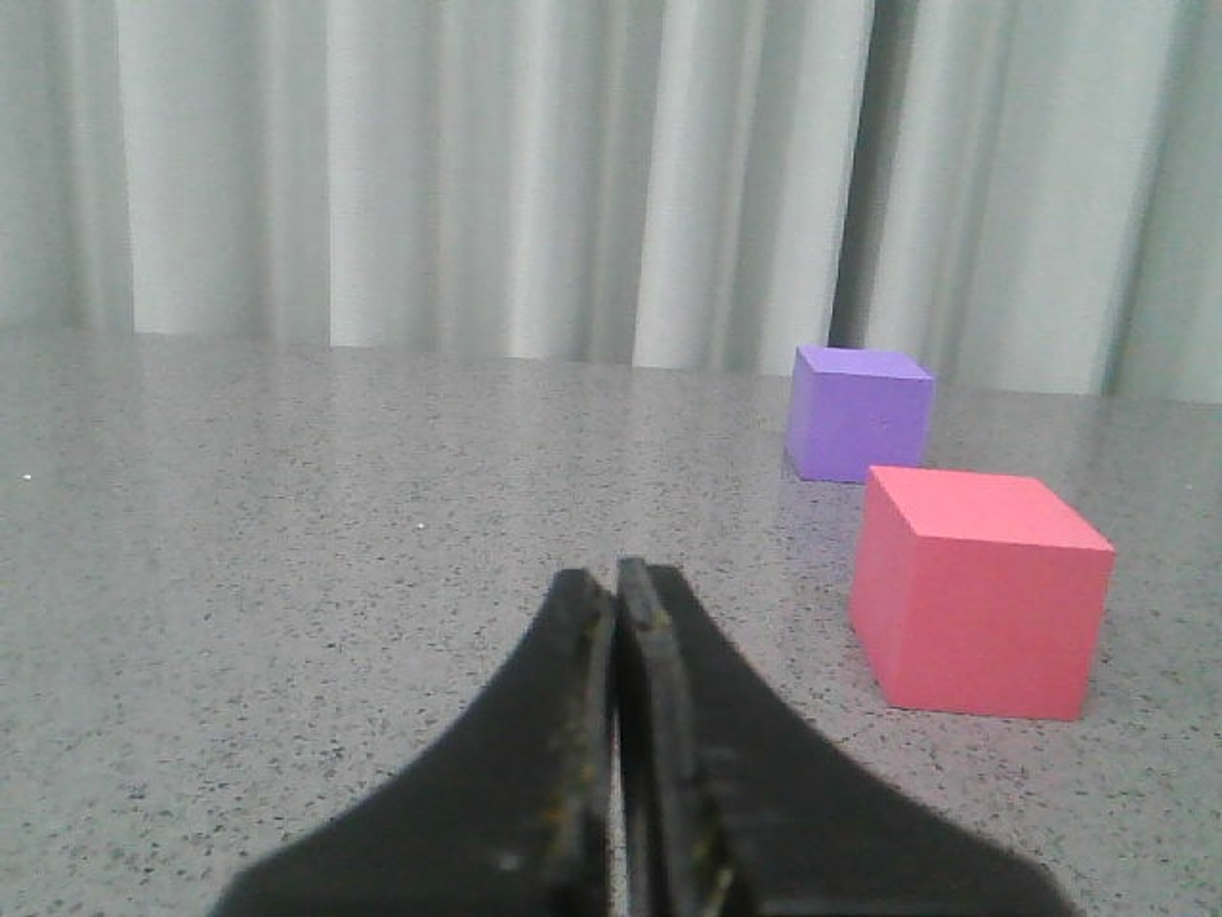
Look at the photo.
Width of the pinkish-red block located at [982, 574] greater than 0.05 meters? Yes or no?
Yes
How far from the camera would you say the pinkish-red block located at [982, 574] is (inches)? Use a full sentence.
From the viewpoint of this photo, the pinkish-red block located at [982, 574] is 11.1 inches away.
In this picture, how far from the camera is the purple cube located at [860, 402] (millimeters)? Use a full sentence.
Along the camera's viewing axis, the purple cube located at [860, 402] is 476 millimeters out.
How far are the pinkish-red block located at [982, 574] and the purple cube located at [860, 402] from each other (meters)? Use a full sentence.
distance from the pinkish-red block located at [982, 574] to the purple cube located at [860, 402] is roughly 0.201 meters
